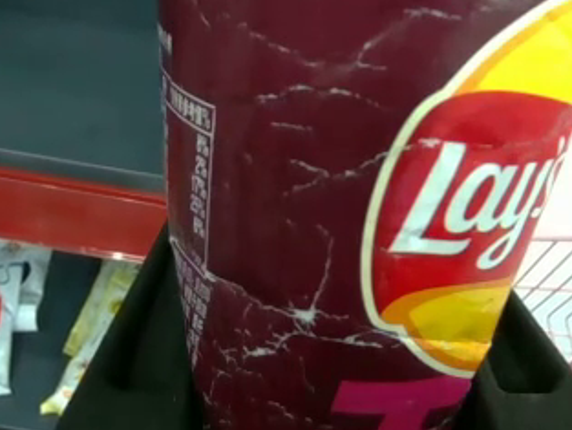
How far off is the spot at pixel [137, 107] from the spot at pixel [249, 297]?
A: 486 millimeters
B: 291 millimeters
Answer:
B
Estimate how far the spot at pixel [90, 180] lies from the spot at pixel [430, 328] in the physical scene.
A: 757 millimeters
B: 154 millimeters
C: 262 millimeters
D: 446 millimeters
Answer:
C
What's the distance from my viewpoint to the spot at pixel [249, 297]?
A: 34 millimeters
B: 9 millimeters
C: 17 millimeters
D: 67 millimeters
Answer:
D
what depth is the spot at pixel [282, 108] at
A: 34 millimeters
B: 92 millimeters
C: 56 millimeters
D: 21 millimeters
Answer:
C
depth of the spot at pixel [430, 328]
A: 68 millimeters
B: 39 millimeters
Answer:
A
